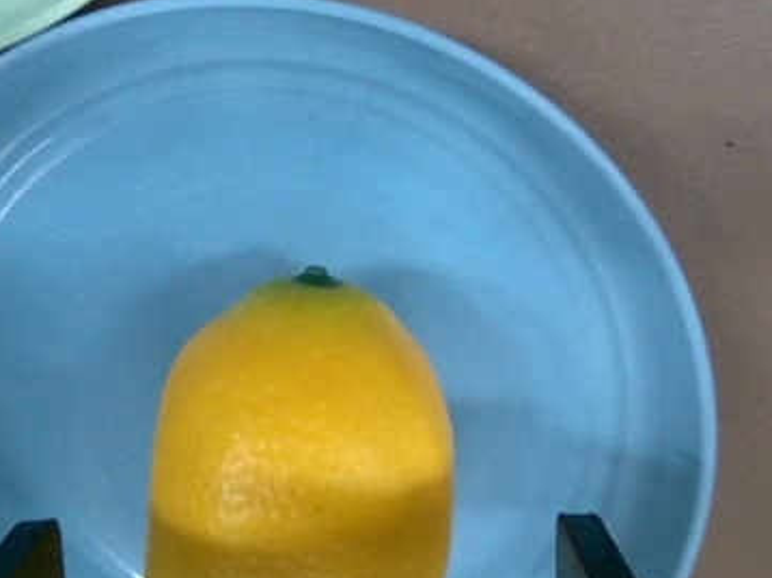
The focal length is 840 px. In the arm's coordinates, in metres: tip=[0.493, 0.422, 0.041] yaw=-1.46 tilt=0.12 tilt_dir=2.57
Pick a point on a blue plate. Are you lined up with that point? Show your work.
Blue plate: pixel (533, 246)
Going straight down, the gripper lands at: (310, 531)
Gap right in the image ≈ 0.045 m
Gap up in the image ≈ 0.051 m
Image right, in the arm's axes = (cos(yaw), sin(yaw)) = (cos(-1.46), sin(-1.46)) = (0.111, -0.994)
Image up, in the arm's axes = (-sin(yaw), cos(yaw)) = (0.994, 0.111)
Move = gap right × image right + gap up × image up = 0.045 × (0.111, -0.994) + 0.051 × (0.994, 0.111) = (0.056, -0.039) m
Target = tip + move = (0.493, 0.422) + (0.056, -0.039) = (0.549, 0.383) m
Length of the move = √(0.056² + (-0.039)²) = 0.068 m
Lined up (within 0.02 m)? 0.068 ≥ 0.02, so no
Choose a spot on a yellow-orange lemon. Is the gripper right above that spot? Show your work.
Yellow-orange lemon: pixel (300, 494)
Going straight down, the gripper lands at: (310, 531)
Gap right in the image ≈ 0.001 m
Gap up in the image ≈ 0.019 m
Image right, in the arm's axes = (cos(yaw), sin(yaw)) = (cos(-1.46), sin(-1.46)) = (0.111, -0.994)
Image up, in the arm's axes = (-sin(yaw), cos(yaw)) = (0.994, 0.111)
Move = gap right × image right + gap up × image up = 0.001 × (0.111, -0.994) + 0.019 × (0.994, 0.111) = (0.019, 0.001) m
Target = tip + move = (0.493, 0.422) + (0.019, 0.001) = (0.512, 0.423) m
Length of the move = √(0.019² + 0.001²) = 0.019 m
Lined up (within 0.02 m)? 0.019 < 0.02, so yes
